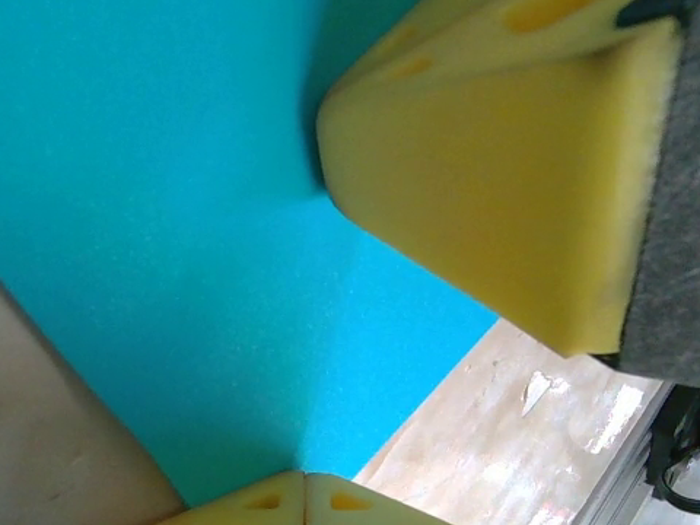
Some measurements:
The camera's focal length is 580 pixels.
> Depth reading at the paper located at (134, 187)?
a. 14 cm b. 22 cm c. 6 cm d. 9 cm
c.
> Depth reading at point (696, 107)?
a. 3 cm b. 14 cm c. 8 cm d. 5 cm
d.
> Depth reading at point (226, 451)?
a. 8 cm b. 5 cm
a.
